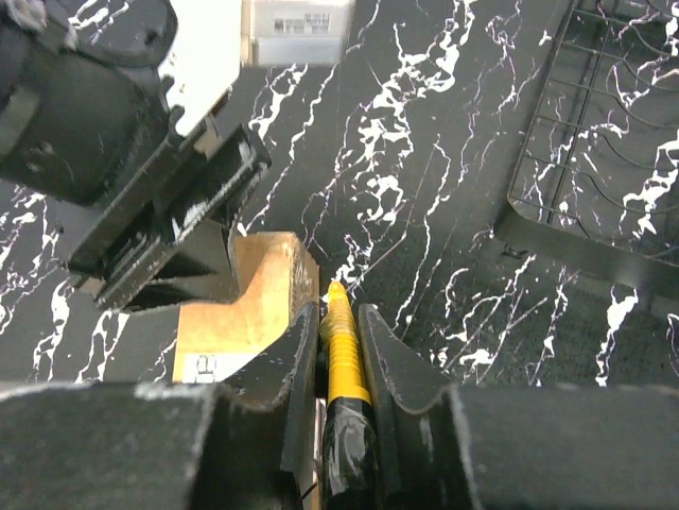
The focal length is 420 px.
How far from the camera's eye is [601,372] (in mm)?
275

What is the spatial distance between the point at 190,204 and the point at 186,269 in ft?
0.160

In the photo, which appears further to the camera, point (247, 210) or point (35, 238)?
point (35, 238)

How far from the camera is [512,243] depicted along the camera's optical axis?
285 millimetres

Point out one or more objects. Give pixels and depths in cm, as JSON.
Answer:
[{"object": "yellow-and-black utility knife", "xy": [345, 372], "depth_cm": 10.4}]

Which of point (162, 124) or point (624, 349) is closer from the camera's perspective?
point (162, 124)

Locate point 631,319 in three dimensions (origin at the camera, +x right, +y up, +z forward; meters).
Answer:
(0.198, -0.041, 0.282)

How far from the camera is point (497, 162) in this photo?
334mm

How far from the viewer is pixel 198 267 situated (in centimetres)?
20.7

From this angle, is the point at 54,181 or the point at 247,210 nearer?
the point at 54,181

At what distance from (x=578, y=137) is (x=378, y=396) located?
33.9 cm

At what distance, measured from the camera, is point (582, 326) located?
28.5cm

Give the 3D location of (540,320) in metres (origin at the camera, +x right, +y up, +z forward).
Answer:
(0.138, -0.043, 0.291)

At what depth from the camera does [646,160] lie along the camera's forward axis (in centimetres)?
31.5

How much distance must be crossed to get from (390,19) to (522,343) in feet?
1.045

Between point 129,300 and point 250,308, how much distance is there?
78 millimetres

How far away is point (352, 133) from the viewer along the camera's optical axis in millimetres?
362

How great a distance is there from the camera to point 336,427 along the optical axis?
0.088 metres
